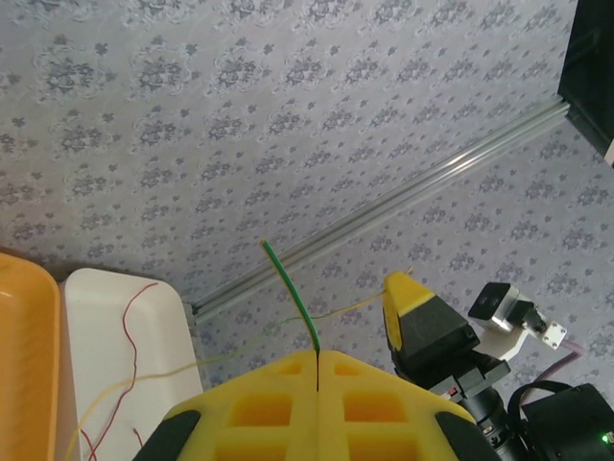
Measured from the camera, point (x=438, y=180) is 80 cm away.
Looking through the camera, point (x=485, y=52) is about 57 cm away.
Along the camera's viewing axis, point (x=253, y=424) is 7 cm out.
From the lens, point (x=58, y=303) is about 56 cm away.
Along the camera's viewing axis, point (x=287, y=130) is 56 cm out.
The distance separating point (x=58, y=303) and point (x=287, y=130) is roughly 43 cm.
